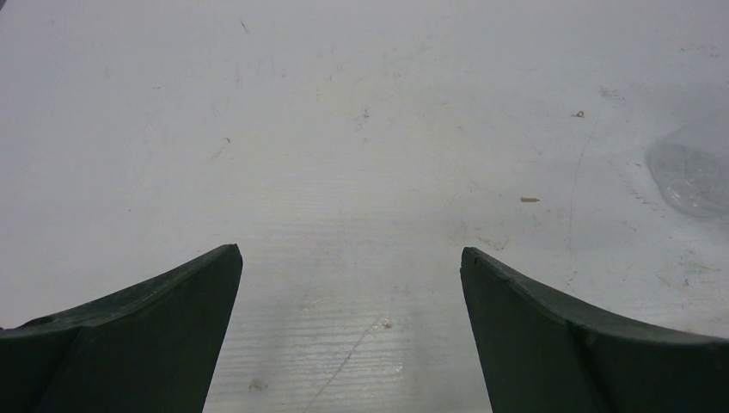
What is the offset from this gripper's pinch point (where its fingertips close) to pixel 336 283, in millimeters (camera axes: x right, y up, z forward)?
(-9, -23, 58)

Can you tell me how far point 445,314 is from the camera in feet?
0.663

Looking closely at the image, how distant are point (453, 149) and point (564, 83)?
11.9cm

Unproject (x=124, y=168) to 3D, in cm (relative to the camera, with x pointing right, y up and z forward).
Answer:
(-15.1, 2.7, 23.4)

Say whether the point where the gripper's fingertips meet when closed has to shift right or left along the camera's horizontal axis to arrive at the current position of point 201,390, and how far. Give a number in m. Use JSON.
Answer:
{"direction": "left", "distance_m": 0.045}

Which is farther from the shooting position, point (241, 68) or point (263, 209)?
point (241, 68)

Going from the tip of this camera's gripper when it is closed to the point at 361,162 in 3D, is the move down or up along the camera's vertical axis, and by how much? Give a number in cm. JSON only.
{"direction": "up", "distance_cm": 4.9}

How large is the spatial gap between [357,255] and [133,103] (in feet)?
0.629

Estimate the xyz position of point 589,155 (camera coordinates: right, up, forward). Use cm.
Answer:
(15.9, 3.9, 25.8)

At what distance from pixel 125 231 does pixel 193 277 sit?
137 mm

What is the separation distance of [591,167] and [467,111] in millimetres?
93

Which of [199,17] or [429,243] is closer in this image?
[429,243]

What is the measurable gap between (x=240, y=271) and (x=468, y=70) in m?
0.235

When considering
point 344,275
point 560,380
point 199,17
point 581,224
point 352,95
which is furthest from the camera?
point 199,17

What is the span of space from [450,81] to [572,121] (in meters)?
0.095

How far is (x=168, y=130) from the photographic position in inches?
9.80

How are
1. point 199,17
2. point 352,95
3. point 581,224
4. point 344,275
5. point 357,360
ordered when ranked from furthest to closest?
point 199,17 → point 352,95 → point 581,224 → point 344,275 → point 357,360

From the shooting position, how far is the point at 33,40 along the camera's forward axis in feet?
0.922

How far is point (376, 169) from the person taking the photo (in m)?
0.243

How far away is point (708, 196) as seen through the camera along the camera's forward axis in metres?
0.248

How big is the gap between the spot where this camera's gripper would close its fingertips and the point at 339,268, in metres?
0.064

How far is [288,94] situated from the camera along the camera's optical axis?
269 mm

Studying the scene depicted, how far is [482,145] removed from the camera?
257 millimetres

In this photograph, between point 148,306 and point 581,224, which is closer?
point 148,306

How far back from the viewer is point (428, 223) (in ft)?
0.745

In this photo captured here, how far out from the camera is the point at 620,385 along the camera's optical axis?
5.7 cm

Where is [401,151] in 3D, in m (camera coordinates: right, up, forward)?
(0.026, 0.041, 0.251)
